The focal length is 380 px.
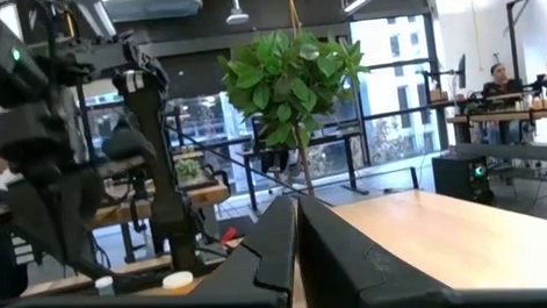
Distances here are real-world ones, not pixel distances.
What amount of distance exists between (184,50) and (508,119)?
371.0cm

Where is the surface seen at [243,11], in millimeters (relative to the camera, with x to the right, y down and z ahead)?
(-399, -1880, 4946)

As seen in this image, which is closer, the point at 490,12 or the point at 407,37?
the point at 490,12

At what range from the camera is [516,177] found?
11.828 feet

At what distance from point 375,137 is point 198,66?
99.69 inches

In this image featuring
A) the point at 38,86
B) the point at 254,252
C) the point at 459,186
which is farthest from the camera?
the point at 459,186

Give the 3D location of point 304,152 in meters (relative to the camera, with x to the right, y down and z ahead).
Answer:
(0.053, -0.002, 0.646)

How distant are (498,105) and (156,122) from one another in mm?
3735

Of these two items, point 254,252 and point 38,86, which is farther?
point 38,86

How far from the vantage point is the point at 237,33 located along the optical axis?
16.163 feet

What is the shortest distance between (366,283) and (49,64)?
425mm

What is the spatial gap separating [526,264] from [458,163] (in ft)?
11.726

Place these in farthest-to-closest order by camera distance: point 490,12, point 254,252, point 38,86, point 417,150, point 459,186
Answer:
point 417,150, point 490,12, point 459,186, point 38,86, point 254,252

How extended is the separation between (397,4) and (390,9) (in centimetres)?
12.6

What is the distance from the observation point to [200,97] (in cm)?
487.6

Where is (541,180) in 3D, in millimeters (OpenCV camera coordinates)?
(2404, 239, 3402)

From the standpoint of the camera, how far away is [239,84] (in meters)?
0.569

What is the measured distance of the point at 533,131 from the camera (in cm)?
327.9

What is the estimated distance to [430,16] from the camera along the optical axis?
5094 mm

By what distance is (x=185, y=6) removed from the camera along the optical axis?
15.379 feet

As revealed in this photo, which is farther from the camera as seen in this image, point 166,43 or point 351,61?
point 166,43

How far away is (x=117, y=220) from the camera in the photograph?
5.583ft

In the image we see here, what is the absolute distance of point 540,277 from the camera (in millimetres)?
264
